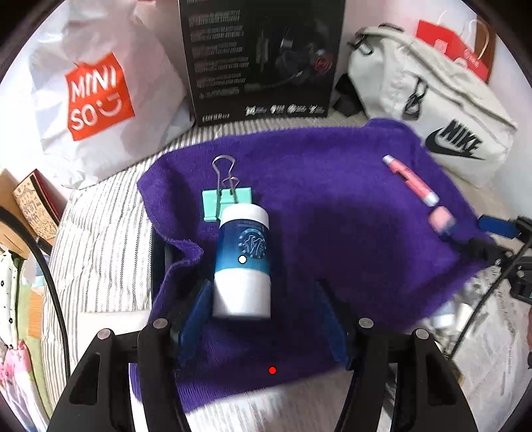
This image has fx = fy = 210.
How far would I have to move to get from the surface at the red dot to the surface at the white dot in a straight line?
Around 7.7cm
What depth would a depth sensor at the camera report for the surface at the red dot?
Around 11.0cm
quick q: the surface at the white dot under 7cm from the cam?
No
